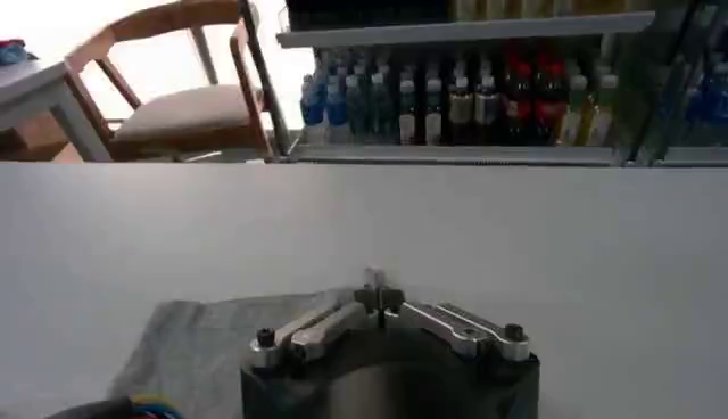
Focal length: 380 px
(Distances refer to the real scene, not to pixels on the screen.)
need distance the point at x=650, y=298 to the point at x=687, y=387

about 50 mm

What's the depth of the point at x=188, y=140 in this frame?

about 1223 mm

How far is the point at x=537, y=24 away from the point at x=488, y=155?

about 330 mm

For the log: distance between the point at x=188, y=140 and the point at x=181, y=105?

about 181 mm

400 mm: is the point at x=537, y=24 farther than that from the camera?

yes

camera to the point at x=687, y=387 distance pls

about 171 mm

